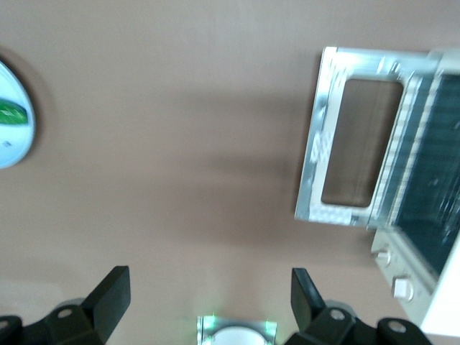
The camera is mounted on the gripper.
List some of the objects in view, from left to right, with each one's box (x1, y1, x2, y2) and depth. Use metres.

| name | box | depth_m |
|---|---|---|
| green vegetable | [0, 98, 28, 125] | 0.490 |
| light blue plate | [0, 62, 35, 168] | 0.530 |
| white toaster oven | [295, 47, 460, 336] | 0.493 |

